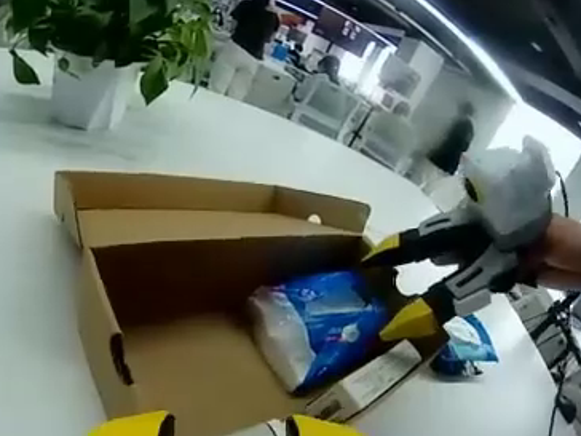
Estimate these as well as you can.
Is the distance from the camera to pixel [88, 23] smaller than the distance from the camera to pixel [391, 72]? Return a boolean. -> true
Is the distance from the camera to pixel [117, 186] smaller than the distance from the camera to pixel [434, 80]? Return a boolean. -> true
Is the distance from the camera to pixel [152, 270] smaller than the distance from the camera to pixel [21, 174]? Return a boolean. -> true
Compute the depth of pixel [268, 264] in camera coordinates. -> Pixel [268, 264] has a depth from the camera of 29.9 cm.
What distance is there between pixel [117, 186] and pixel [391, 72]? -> The straight-line distance between pixel [117, 186] and pixel [391, 72] is 356.5 cm.
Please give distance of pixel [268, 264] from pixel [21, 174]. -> Pixel [268, 264] and pixel [21, 174] are 31.7 cm apart.
